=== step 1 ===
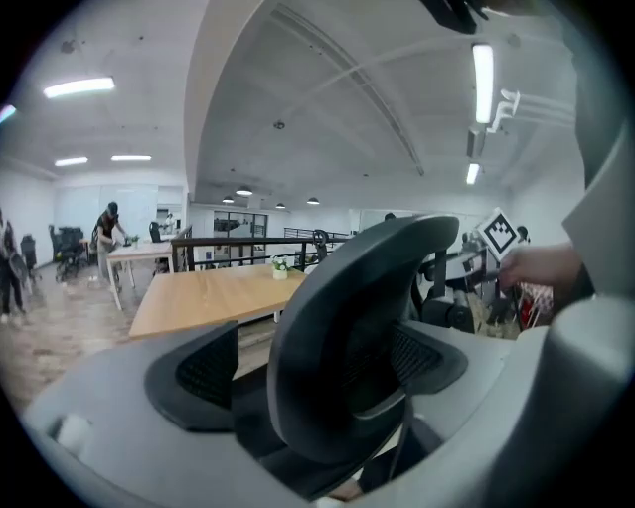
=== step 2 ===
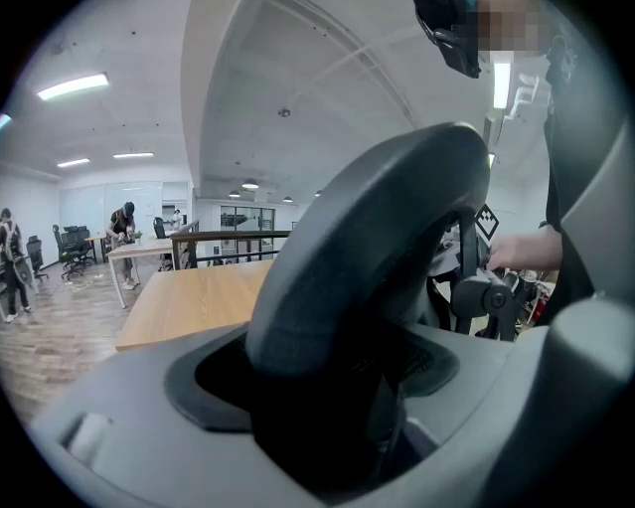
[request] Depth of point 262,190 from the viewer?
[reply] 6.51 m
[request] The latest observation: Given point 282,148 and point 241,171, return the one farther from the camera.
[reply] point 241,171
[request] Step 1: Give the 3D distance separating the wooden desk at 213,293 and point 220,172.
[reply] 6.50 m
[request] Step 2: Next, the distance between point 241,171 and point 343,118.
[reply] 4.88 m
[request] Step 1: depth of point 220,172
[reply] 5.09 m
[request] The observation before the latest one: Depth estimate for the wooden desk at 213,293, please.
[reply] 0.81 m
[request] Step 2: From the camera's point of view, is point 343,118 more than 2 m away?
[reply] yes
